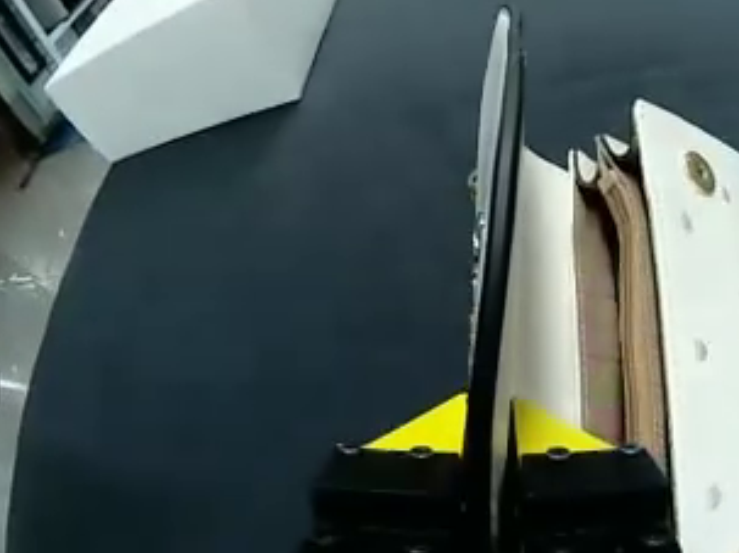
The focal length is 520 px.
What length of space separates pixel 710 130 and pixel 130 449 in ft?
1.676

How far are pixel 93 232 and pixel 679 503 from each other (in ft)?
2.007

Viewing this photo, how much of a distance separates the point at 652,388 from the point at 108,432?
41.5 cm

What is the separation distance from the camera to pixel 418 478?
0.085 metres

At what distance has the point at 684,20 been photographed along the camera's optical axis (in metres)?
0.368

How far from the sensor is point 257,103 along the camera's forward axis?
0.518 metres

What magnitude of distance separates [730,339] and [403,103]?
1.203ft

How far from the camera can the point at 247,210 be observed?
45.0 centimetres

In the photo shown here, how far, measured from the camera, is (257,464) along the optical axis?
1.057 feet

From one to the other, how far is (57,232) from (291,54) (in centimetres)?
264.2

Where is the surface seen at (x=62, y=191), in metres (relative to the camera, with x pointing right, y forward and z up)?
(-1.936, 2.759, 0.447)

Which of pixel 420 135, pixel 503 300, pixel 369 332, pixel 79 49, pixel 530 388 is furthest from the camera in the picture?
pixel 79 49

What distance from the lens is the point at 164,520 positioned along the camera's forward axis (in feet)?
1.073

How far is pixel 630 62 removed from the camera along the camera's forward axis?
36.7 centimetres

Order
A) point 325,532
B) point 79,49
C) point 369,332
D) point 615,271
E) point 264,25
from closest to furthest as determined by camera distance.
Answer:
point 325,532 → point 615,271 → point 369,332 → point 264,25 → point 79,49

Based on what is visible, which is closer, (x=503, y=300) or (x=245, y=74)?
(x=503, y=300)

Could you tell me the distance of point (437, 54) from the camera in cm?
46.6

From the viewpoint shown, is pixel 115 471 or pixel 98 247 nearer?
pixel 115 471

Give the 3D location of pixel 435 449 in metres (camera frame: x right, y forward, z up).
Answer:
(0.012, 0.098, -0.034)

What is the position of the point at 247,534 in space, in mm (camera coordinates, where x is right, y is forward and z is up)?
(-86, 299, -166)

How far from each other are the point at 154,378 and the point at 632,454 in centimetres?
39.1

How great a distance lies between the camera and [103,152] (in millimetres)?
608

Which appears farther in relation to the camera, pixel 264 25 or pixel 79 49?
pixel 79 49
